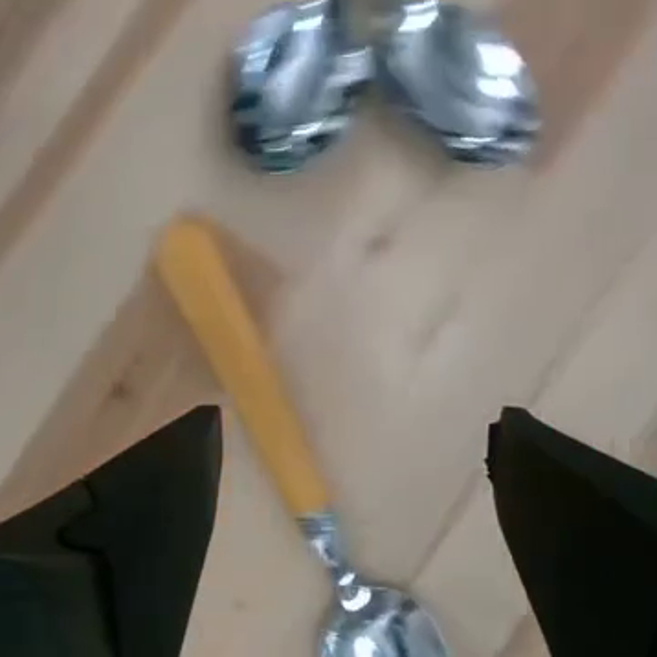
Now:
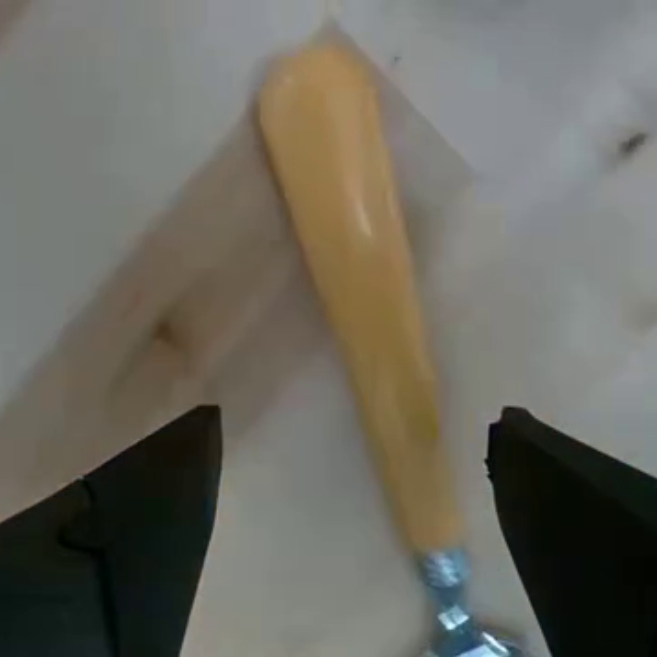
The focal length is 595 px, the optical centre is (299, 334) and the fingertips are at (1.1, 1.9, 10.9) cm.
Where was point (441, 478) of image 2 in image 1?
[309, 462]
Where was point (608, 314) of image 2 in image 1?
[393, 349]
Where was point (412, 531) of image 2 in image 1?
[292, 501]
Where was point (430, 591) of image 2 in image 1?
[320, 551]
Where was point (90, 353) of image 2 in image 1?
[75, 411]
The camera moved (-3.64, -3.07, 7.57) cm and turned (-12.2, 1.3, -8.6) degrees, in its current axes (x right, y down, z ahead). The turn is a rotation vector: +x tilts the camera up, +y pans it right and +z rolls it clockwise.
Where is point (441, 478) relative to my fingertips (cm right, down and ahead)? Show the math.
In image 1: (309, 462)
Lens distortion: small
With the camera's turn undone = (309, 462) rotated by (12.2, -1.3, 8.6) degrees = (286, 333)
Disparity in x = 286 - 441 = -155 px
Pixels from centre = 286 - 299 = -13 px
Depth = (focal length · move right - pixels from centre · move ahead) / disparity = (595 · (-3.64) - (-13) · 7.57) / (-155) = (-2165.8 - (-98.41)) / (-155) = -2067.39 / (-155) = 13.3 cm
Right of the camera = (x - centre x) · depth / focal length = (441 - 299) · 13.3 / 595 = 3.2 cm
Down from the camera = (y - centre y) · depth / focal length = (478 - 334) · 13.3 / 595 = 3.2 cm
Offset = (right, down, depth) - fingertips = (3.2, 3.2, 13.3) - (1.1, 1.9, 10.9) = (2.1, 1.3, 2.4) cm
Between the fingers? no
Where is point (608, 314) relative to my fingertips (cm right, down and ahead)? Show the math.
In image 1: (393, 349)
Lens distortion: small
With the camera's turn undone = (393, 349) rotated by (12.2, -1.3, 8.6) degrees = (387, 235)
Disparity in x = 387 - 608 = -221 px
Pixels from centre = 387 - 299 = 88 px
Depth = (focal length · move right - pixels from centre · move ahead) / disparity = (595 · (-3.64) - 88 · 7.57) / (-221) = (-2165.8 - 666.16) / (-221) = -2831.96 / (-221) = 12.8 cm
Right of the camera = (x - centre x) · depth / focal length = (608 - 299) · 12.8 / 595 = 6.6 cm
Down from the camera = (y - centre y) · depth / focal length = (314 - 334) · 12.8 / 595 = -0.4 cm
Offset = (right, down, depth) - fingertips = (6.6, -0.4, 12.8) - (1.1, 1.9, 10.9) = (5.5, -2.3, 1.9) cm
Between the fingers? no
